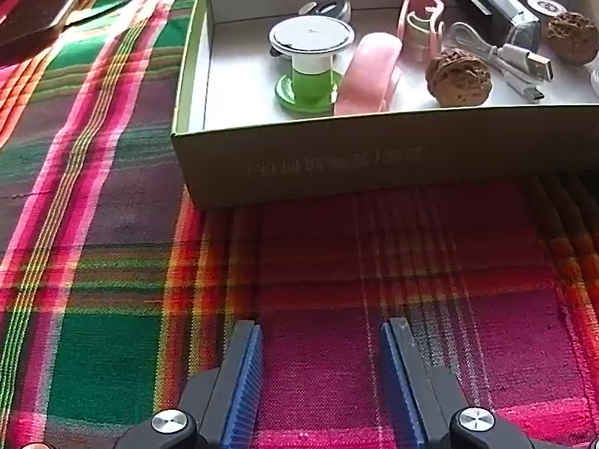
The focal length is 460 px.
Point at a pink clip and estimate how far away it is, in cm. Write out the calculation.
Location: (368, 74)
Edges: (347, 71), (394, 80)
Span in the image = √((394 − 347)² + (80 − 71)²) = 48 px
Real span ≈ 1.8 cm
Depth = focal length × real span / span in the image = 460 × 1.8 / 48 = 17.2 cm
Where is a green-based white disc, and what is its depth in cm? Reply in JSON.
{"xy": [310, 59], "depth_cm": 17.3}
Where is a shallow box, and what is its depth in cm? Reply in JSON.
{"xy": [439, 159], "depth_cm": 15.3}
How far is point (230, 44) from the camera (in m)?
0.230
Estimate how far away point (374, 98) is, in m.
0.166
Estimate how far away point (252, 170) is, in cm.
14.6
